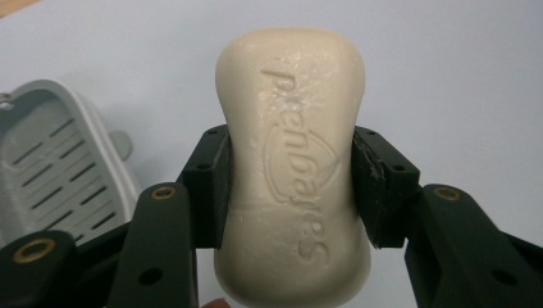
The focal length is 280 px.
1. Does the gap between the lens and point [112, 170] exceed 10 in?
No.
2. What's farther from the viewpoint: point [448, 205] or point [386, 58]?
Point [386, 58].
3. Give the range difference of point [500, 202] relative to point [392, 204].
Approx. 5.4 in.
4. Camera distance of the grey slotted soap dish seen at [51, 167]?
Approx. 6.6 in.
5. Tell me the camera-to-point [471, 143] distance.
Approx. 8.5 in.
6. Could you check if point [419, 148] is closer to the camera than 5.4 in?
No.
